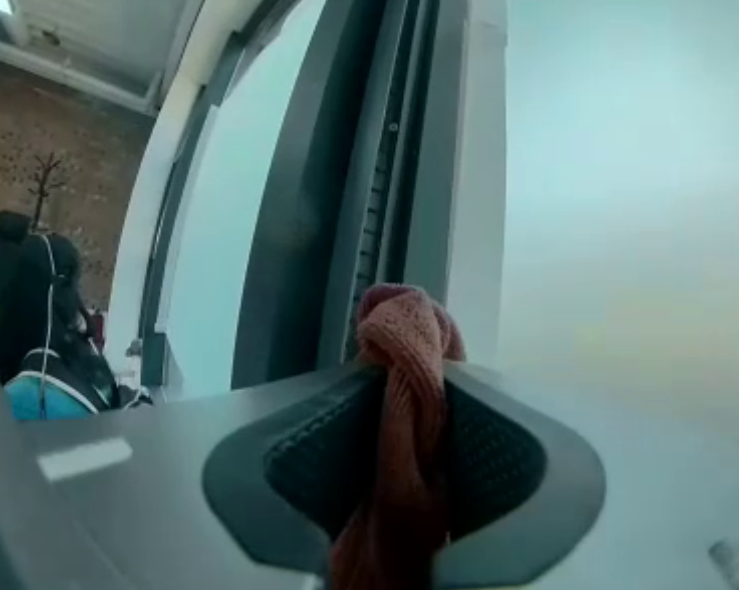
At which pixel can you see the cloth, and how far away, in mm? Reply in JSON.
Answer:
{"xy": [398, 468], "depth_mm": 100}

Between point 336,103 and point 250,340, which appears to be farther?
point 250,340

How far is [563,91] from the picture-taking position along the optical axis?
0.527ft

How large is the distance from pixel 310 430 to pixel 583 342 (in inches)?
6.56

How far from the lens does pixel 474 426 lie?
8.7cm

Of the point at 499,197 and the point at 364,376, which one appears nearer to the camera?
the point at 364,376

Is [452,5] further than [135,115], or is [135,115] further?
[135,115]

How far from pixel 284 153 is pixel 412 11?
166 millimetres

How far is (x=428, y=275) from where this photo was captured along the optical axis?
0.226 meters

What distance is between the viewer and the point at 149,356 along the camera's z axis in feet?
5.198

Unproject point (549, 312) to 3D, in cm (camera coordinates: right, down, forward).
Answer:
(11.5, 1.5, 17.9)

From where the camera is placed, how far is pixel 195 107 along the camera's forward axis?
7.150 feet

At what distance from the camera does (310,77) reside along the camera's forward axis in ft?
0.714

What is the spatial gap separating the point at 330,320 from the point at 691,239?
0.739 feet

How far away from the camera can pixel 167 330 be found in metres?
1.515

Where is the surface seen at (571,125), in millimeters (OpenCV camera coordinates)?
(140, -113, 160)

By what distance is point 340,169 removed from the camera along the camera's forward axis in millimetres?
204

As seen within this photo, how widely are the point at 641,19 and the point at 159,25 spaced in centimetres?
285.0
